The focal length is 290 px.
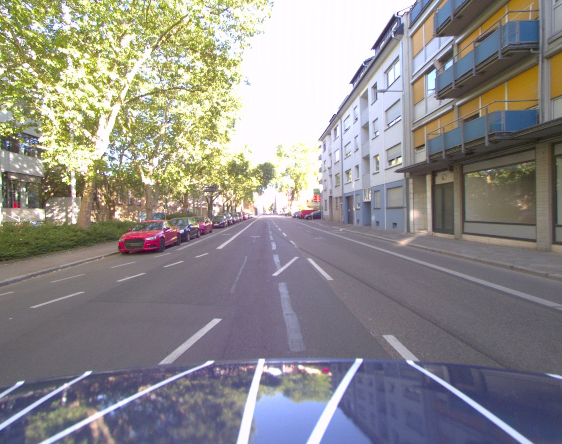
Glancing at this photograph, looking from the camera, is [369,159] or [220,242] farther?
[369,159]

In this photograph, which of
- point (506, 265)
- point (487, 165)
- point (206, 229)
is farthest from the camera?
point (206, 229)

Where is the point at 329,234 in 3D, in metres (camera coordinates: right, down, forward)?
(3.43, 0.86, 21.24)

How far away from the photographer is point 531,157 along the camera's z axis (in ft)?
33.1

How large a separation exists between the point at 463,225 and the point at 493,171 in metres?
2.75

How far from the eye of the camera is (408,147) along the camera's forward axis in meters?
17.8

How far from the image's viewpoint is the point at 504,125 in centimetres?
943

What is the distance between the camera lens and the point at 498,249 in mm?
11231

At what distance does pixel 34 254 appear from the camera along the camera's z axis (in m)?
10.2

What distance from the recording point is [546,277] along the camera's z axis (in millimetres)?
7237

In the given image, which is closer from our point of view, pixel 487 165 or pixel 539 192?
pixel 539 192

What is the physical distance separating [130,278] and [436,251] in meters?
10.9

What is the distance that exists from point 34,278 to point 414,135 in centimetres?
1874

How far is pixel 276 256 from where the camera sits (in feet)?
36.1

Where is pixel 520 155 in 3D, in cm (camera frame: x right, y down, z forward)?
(818, -232, 1047)

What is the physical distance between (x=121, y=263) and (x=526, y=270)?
40.7 feet

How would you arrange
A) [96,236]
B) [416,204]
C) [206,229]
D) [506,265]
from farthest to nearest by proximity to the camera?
1. [206,229]
2. [416,204]
3. [96,236]
4. [506,265]

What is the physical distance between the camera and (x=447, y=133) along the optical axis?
14359 millimetres

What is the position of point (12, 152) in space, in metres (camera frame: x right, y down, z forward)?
(-23.15, -5.99, 23.11)

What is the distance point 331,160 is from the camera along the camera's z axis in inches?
1589

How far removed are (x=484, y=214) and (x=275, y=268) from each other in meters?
10.4

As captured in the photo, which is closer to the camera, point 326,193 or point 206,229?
point 206,229

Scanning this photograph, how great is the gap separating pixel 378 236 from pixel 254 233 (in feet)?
30.2
